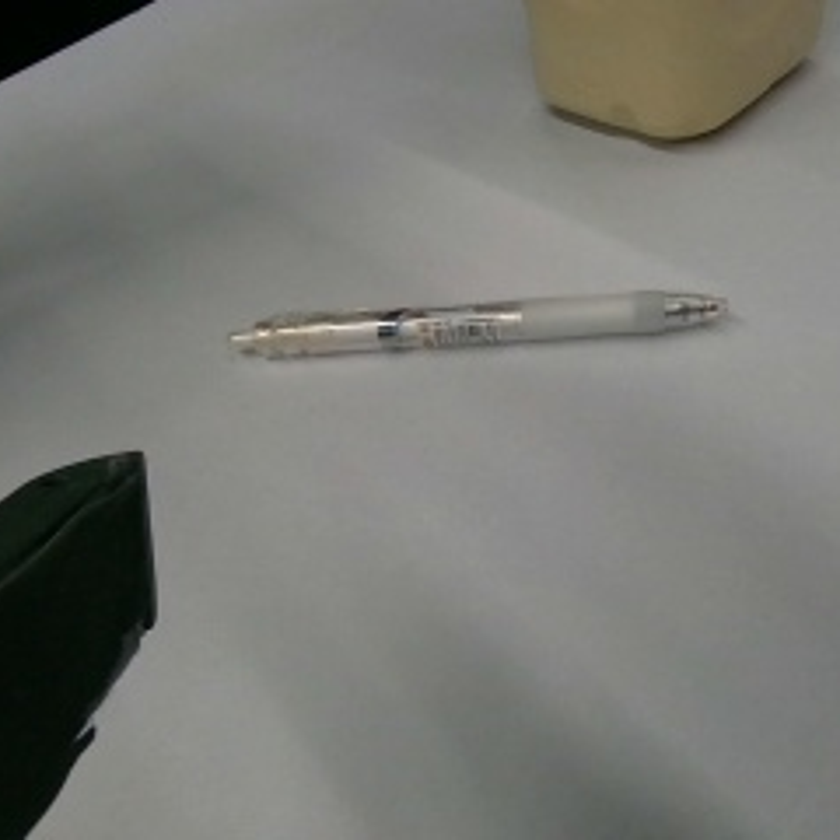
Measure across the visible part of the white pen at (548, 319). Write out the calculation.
Physical size ≈ 14.6 cm
Edges: (232, 339), (724, 308)
Size in the image = sqrt((724 - 232)^2 + (339 - 308)^2) = 493 px
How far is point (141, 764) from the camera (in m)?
0.167
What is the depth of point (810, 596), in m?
0.151
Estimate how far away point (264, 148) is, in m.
0.331
